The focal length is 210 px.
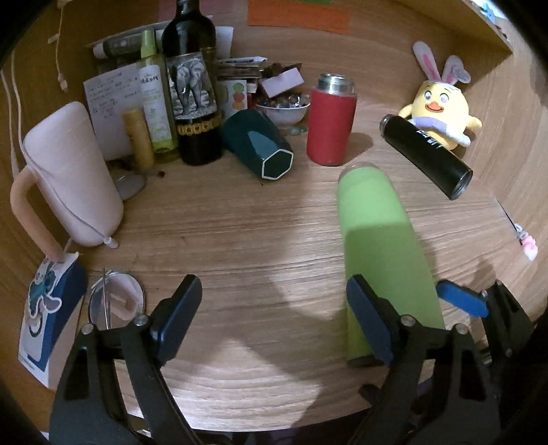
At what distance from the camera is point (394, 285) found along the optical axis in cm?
10.8

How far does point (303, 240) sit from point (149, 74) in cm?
28.6

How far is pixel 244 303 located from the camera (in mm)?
153

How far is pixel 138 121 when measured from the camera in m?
0.230

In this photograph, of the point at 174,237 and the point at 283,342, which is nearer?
the point at 283,342

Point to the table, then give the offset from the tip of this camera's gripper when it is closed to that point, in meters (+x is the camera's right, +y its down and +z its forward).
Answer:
[239, 240], offset (-0.032, -0.018, 0.066)

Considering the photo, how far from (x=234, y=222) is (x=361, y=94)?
17.07 inches

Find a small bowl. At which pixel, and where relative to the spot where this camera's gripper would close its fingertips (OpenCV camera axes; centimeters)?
[280, 111], offset (1.2, -22.3, 19.3)

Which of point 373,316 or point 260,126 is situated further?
point 260,126

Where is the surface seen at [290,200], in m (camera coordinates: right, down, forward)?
(0.018, -0.024, 0.236)

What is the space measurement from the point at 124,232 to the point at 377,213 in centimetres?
26.1

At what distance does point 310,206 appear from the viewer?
0.229 metres

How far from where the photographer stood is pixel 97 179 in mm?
151

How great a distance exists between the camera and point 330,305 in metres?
0.152

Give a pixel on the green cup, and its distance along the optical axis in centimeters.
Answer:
(380, 246), 13.5 centimeters

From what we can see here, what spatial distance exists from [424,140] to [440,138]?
131 millimetres

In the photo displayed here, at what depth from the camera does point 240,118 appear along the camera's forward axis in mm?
244

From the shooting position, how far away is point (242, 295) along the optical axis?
0.158 m

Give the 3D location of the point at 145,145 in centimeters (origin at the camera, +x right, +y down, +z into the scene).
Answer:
(-19.3, -11.4, 25.9)

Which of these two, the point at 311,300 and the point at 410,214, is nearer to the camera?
the point at 311,300
